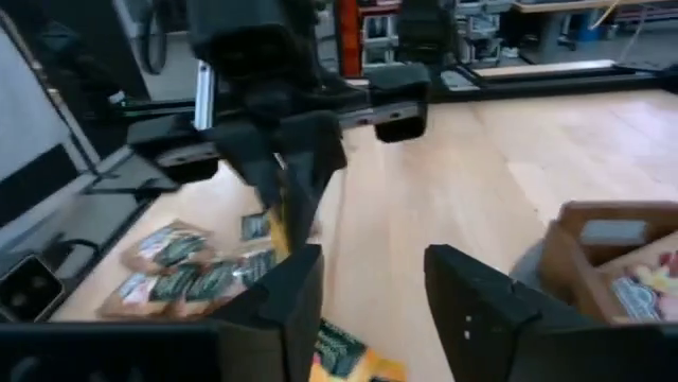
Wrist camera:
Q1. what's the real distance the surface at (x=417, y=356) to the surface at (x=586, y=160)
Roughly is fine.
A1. 0.32 meters

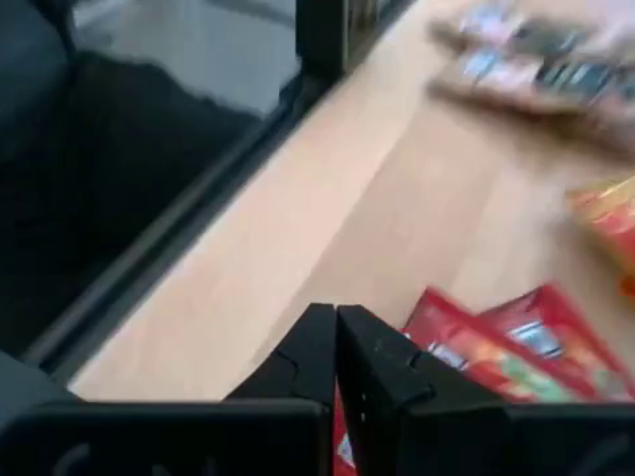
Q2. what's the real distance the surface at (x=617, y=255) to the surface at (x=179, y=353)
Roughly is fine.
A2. 0.16 meters

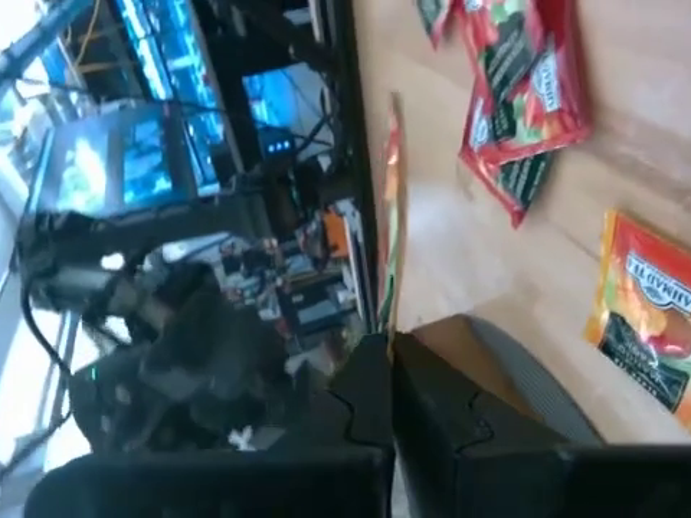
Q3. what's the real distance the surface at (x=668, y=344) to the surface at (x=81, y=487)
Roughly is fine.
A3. 0.22 meters

